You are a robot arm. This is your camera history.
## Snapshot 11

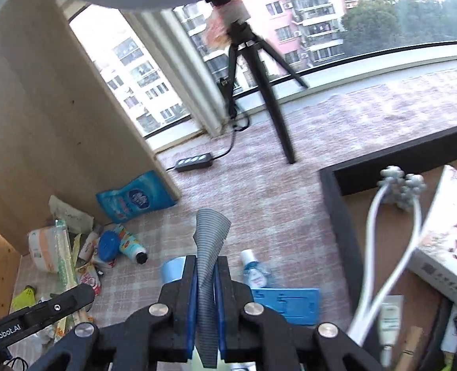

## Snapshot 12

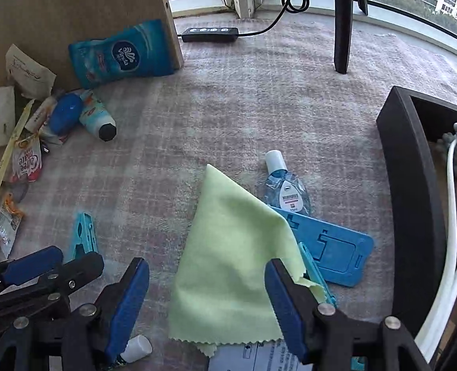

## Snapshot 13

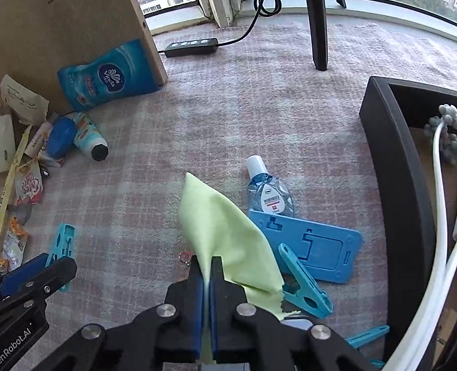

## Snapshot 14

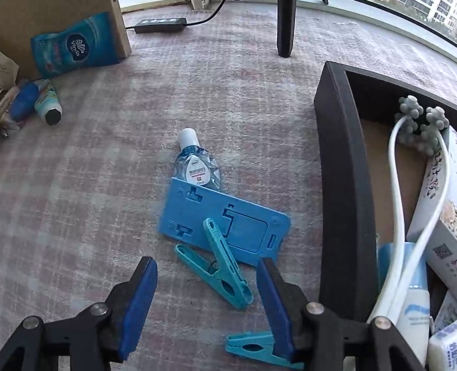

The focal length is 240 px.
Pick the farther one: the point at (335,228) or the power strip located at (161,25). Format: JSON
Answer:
{"estimate": "power strip located at (161,25)"}
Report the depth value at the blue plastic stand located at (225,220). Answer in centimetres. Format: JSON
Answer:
{"estimate_cm": 14.1}
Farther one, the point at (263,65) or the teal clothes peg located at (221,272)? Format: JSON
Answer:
{"estimate": "point at (263,65)"}
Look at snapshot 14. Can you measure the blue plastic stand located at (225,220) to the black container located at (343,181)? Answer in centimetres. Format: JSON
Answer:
{"estimate_cm": 7.3}
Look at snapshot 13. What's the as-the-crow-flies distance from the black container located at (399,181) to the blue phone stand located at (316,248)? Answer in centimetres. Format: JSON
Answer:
{"estimate_cm": 7.2}
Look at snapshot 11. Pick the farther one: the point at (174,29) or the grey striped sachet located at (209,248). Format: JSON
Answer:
{"estimate": "point at (174,29)"}
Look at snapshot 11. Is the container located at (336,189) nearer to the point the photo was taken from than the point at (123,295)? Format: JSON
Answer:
{"estimate": true}
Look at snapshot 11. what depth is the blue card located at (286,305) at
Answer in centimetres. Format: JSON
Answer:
{"estimate_cm": 20.3}
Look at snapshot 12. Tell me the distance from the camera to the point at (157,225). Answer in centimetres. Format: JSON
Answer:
{"estimate_cm": 17.1}
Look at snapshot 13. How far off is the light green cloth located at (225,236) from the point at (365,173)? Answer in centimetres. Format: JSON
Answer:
{"estimate_cm": 12.4}
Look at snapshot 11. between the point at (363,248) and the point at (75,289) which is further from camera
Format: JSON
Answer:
{"estimate": "point at (363,248)"}
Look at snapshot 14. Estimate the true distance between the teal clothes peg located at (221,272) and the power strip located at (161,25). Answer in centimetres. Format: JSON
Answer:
{"estimate_cm": 27.6}
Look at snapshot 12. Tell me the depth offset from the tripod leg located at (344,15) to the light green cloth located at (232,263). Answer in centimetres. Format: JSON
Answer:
{"estimate_cm": -4.3}
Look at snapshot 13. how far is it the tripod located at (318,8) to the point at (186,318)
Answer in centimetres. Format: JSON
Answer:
{"estimate_cm": 26.2}
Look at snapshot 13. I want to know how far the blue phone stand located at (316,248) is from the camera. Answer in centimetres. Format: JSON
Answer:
{"estimate_cm": 14.2}
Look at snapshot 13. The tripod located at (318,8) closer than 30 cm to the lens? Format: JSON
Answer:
{"estimate": true}
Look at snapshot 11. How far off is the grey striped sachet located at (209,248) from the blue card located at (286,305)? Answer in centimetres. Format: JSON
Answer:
{"estimate_cm": 13.8}
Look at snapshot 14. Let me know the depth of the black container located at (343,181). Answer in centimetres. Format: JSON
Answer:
{"estimate_cm": 12.8}
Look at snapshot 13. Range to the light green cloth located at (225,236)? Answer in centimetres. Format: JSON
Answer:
{"estimate_cm": 12.6}
